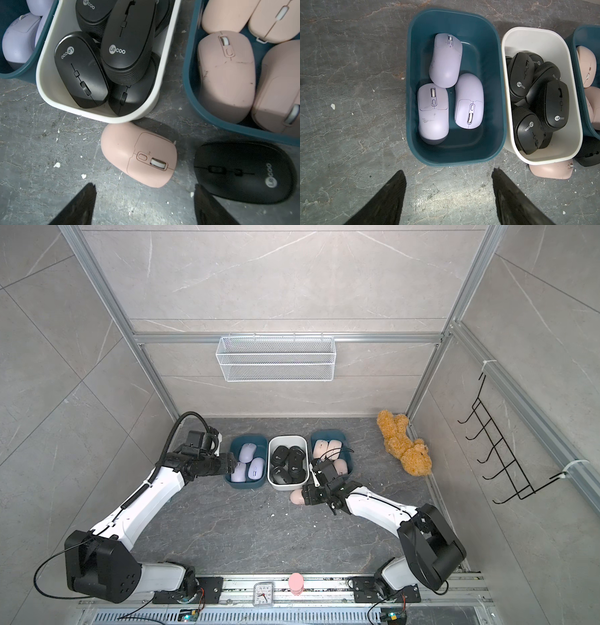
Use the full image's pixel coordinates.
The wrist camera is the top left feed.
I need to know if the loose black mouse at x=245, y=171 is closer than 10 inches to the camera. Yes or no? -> Yes.
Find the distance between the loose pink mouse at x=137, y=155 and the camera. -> 6.1 inches.
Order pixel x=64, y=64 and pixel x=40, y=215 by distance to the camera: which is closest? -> Pixel x=64, y=64.
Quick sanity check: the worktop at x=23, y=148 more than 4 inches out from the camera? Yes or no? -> Yes.
